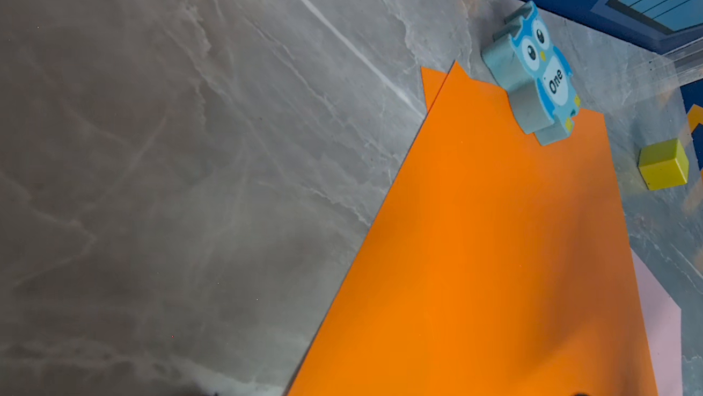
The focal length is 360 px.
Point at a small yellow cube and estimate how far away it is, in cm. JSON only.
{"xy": [662, 157], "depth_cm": 32.5}
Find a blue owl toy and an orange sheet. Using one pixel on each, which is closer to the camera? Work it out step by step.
Blue owl toy: at (522, 58), depth: about 19.8 cm
Orange sheet: at (483, 318), depth: about 17.2 cm
Depths: 17.2 < 19.8
Closer to the camera: orange sheet
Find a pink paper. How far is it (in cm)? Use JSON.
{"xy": [662, 314], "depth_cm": 32.0}
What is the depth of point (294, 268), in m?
0.12
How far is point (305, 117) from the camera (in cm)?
12.9
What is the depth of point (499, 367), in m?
0.17
